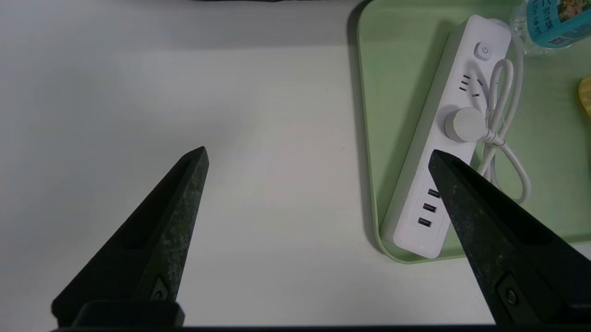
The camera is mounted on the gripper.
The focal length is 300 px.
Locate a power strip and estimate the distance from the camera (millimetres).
<457, 138>, 266 millimetres

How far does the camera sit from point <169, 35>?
Roughly 289 millimetres.

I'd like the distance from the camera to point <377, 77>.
306 millimetres, roughly.

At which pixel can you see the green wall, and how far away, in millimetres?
There isn't a green wall in this view.

